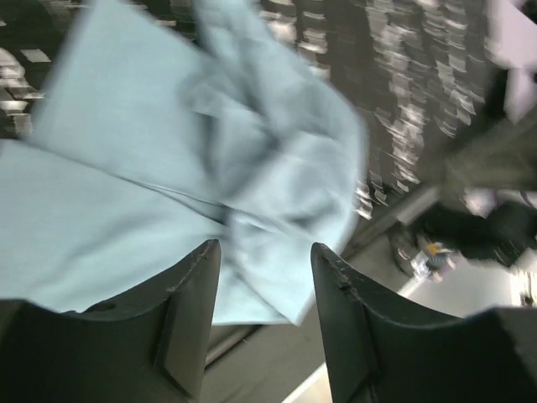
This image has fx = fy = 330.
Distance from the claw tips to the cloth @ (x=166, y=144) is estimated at 18.7 centimetres.
